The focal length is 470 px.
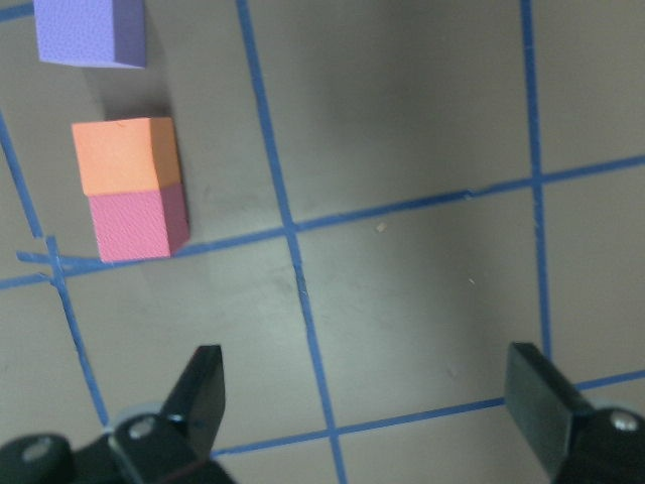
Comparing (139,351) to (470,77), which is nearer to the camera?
(470,77)

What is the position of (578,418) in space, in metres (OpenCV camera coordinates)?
(0.056, 0.039, 0.102)

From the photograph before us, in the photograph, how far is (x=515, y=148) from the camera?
442 mm

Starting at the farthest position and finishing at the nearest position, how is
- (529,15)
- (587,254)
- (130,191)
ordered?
(587,254)
(529,15)
(130,191)

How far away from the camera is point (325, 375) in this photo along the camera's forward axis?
1.619 feet

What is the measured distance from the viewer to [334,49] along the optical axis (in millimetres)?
418

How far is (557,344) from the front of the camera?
48.8 cm

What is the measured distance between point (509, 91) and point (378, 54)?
0.12 meters

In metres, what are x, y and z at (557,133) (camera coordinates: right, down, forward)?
(0.219, -0.104, 0.439)

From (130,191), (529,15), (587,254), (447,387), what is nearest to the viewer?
(130,191)

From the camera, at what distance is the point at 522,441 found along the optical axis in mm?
517

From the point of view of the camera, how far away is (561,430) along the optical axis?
107mm

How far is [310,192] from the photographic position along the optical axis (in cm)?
44.8

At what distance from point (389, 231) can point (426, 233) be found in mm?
37

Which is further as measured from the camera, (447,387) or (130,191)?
(447,387)

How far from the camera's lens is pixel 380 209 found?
17.84 inches

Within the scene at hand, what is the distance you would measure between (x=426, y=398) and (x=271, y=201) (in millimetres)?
267

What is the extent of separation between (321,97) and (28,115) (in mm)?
269

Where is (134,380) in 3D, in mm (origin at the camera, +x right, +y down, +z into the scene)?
(-201, 144, 492)

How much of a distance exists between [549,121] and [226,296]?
0.35 metres

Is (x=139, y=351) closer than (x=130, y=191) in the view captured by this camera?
No

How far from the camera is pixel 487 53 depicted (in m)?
0.42

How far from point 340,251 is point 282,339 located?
0.11m
